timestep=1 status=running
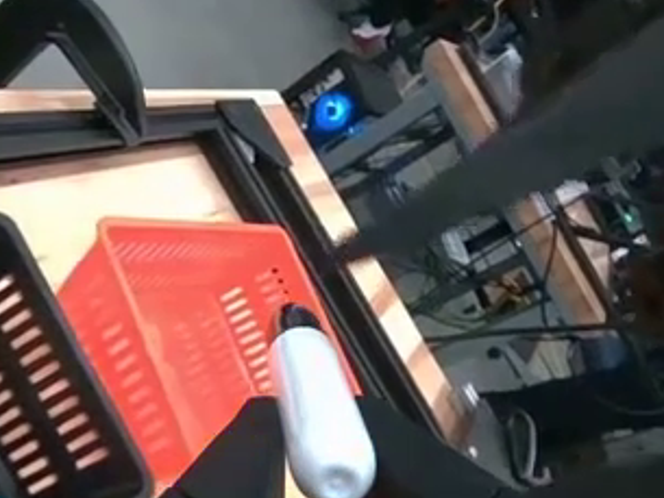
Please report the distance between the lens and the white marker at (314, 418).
The white marker at (314, 418) appears at a camera distance of 3.5 inches.
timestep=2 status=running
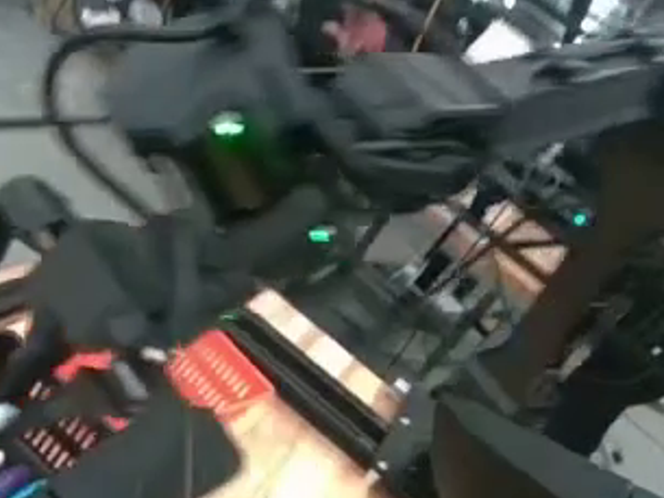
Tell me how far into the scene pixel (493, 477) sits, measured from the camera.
From the viewpoint of this photo, pixel (493, 477) is 3.4 inches away.
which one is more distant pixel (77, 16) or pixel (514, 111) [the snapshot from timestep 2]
From the camera's viewpoint, the farther of pixel (77, 16) and pixel (514, 111) is pixel (77, 16).
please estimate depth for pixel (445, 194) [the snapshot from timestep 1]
In camera coordinates, pixel (445, 194) has a depth of 5.0 inches.
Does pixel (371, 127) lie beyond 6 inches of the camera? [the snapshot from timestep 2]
Yes.
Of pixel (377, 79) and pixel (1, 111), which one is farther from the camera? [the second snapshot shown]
Of pixel (1, 111) and pixel (377, 79), the one sitting further away is pixel (1, 111).
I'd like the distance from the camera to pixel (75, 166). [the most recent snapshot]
Pixel (75, 166) appears at a camera distance of 112.6 inches.
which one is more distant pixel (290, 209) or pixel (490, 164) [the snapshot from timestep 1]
Of pixel (290, 209) and pixel (490, 164), the one farther from the camera is pixel (290, 209).
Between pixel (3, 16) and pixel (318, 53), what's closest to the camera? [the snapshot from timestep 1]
Comparing pixel (3, 16) and pixel (318, 53), the smaller distance from the camera belongs to pixel (3, 16).
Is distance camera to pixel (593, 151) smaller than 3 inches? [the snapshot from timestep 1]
No.
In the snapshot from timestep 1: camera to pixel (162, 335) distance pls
The picture puts pixel (162, 335) at a depth of 14.2 inches.
